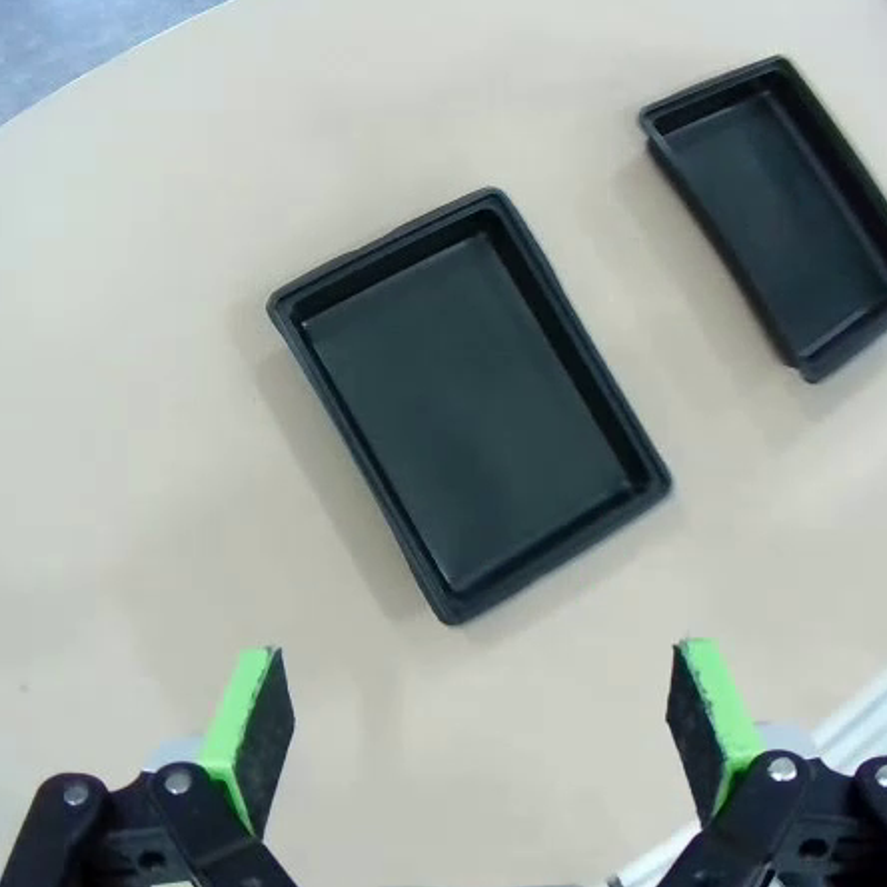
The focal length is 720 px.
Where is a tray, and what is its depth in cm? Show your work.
Location: (490, 430)
Endpoints: (384, 240), (562, 562)
Apparent size = √((562 - 384)² + (562 - 240)²) = 368 px
Physical size ≈ 18.6 cm
Distance from the camera = focal length · physical size / apparent size = 720 · 18.6 / 368 = 36.4 cm
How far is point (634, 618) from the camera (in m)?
0.385
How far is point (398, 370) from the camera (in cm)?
37.7
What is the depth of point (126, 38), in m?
1.219
